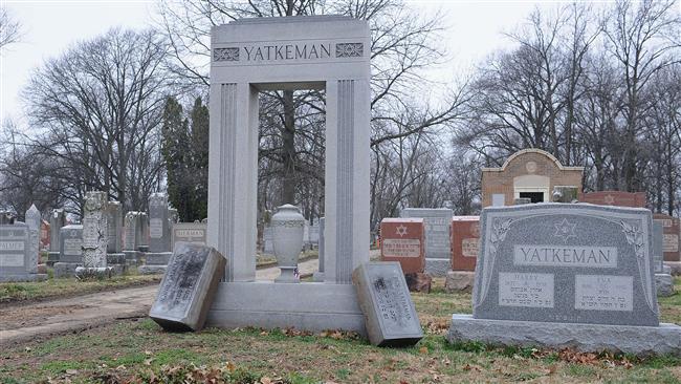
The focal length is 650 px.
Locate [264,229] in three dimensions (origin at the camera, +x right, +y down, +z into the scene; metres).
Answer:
(-4.25, 2.08, 36.16)

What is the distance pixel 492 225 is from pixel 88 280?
13.3 m

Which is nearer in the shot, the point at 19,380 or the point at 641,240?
the point at 19,380

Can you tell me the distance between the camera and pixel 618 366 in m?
6.50

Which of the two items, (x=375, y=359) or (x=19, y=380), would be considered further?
(x=375, y=359)

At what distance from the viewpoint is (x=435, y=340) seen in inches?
302

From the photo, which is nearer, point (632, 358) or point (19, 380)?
point (19, 380)

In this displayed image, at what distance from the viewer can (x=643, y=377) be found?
5.90 m

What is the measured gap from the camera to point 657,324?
23.4 feet

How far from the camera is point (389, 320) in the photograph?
7.27 meters

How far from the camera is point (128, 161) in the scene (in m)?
50.6

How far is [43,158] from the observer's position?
48625mm

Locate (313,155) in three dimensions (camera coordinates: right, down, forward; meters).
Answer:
(-0.94, -1.27, 22.64)

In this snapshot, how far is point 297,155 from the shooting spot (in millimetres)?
23531

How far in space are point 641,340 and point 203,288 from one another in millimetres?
5084

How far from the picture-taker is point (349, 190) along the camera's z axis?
833 cm

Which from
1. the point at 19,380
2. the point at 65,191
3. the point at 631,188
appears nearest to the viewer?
the point at 19,380

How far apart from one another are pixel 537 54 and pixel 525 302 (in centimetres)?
3655

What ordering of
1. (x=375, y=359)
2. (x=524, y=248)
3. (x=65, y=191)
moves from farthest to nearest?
(x=65, y=191)
(x=524, y=248)
(x=375, y=359)

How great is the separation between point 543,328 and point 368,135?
3.15 metres

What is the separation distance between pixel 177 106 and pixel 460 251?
105 feet

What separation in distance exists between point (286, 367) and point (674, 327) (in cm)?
430

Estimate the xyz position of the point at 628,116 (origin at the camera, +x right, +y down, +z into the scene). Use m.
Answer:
(17.02, -4.43, 38.25)
